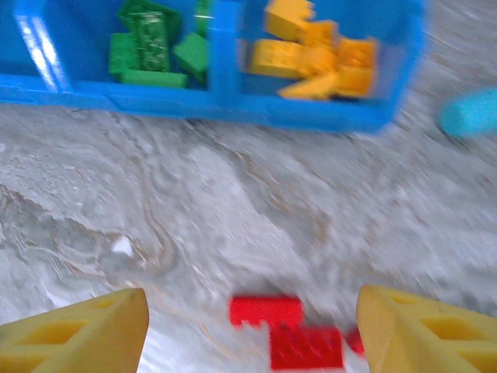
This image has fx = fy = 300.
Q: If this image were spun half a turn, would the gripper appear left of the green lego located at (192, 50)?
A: yes
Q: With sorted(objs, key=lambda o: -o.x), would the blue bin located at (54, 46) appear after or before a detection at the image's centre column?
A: after
